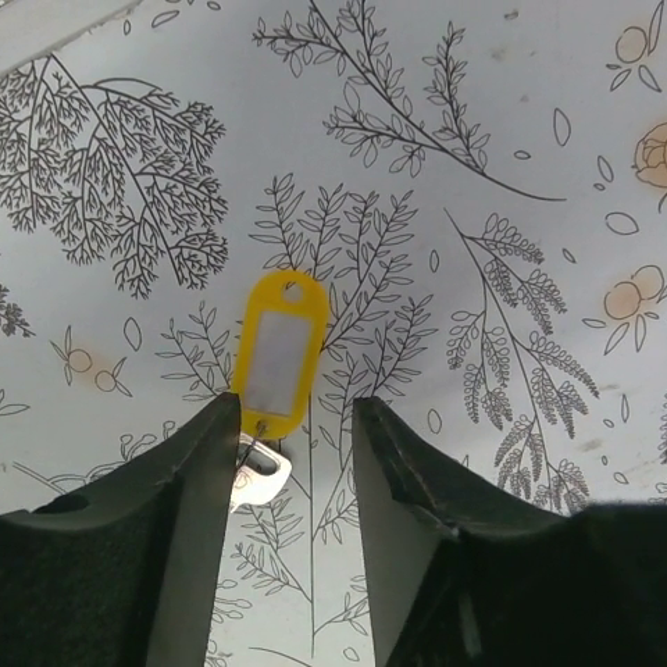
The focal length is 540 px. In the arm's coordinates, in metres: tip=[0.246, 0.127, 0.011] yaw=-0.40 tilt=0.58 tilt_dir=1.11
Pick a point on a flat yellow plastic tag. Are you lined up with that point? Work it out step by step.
Flat yellow plastic tag: at (277, 349)
Where the gripper would land: (291, 399)
Error right in the image ≈ -0.004 m
Error up in the image ≈ 0.016 m
Image right, in the arm's axes = (cos(yaw), sin(yaw)) = (cos(-0.40), sin(-0.40)) = (0.921, -0.389)
Image up, in the arm's axes = (-sin(yaw), cos(yaw)) = (0.389, 0.921)
Move = error right · image right + error up · image up = -0.004 · (0.921, -0.389) + 0.016 · (0.389, 0.921) = (0.003, 0.016) m
Goal = tip + move = (0.246, 0.127) + (0.003, 0.016) = (0.249, 0.143) m
Length of the move = √(0.003² + 0.016²) = 0.016 m
Lined up (within 0.02 m)? 0.016 < 0.02, so yes
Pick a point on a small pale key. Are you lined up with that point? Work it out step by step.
Small pale key: at (257, 481)
Where the gripper would land: (291, 399)
Error right in the image ≈ -0.011 m
Error up in the image ≈ -0.026 m
Image right, in the arm's axes = (cos(yaw), sin(yaw)) = (cos(-0.40), sin(-0.40)) = (0.921, -0.389)
Image up, in the arm's axes = (-sin(yaw), cos(yaw)) = (0.389, 0.921)
Move = error right · image right + error up · image up = -0.011 · (0.921, -0.389) + (-0.026) · (0.389, 0.921) = (-0.020, -0.020) m
Goal = tip + move = (0.246, 0.127) + (-0.020, -0.020) = (0.226, 0.107) m
Length of the move = √((-0.020)² + (-0.020)²) = 0.028 m
Lined up (within 0.02 m)? 0.028 ≥ 0.02, so no
